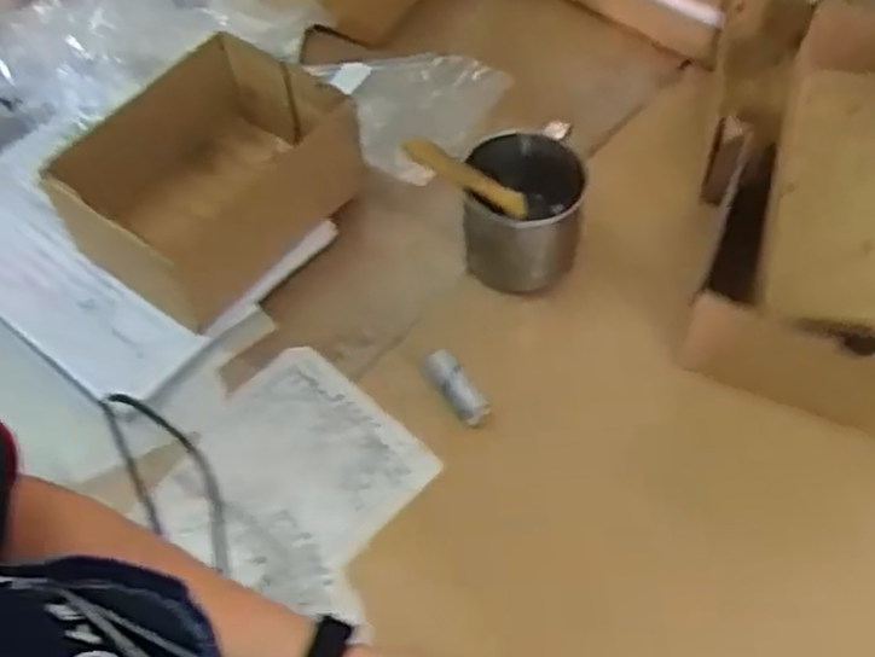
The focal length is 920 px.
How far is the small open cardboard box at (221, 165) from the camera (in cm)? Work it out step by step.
Edge pixels: (106, 272), (320, 80)
True size ≈ 22.4 cm
Size in pixels = √((320 - 106)² + (272 - 80)²) = 288 px
Depth = focal length × true size / size in pixels = 920 × 22.4 / 288 = 71.6 cm
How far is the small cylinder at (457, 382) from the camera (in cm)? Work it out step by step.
Edge pixels: (431, 353), (482, 421)
True size ≈ 5.9 cm
Size in pixels = √((482 - 431)² + (421 - 353)²) = 85 px
Depth = focal length × true size / size in pixels = 920 × 5.9 / 85 = 63.9 cm
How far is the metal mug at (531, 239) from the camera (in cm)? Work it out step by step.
Edge pixels: (524, 132), (524, 294)
True size ≈ 12.2 cm
Size in pixels = 294 - 132 = 162 px
Depth = focal length × true size / size in pixels = 920 × 12.2 / 162 = 69.3 cm
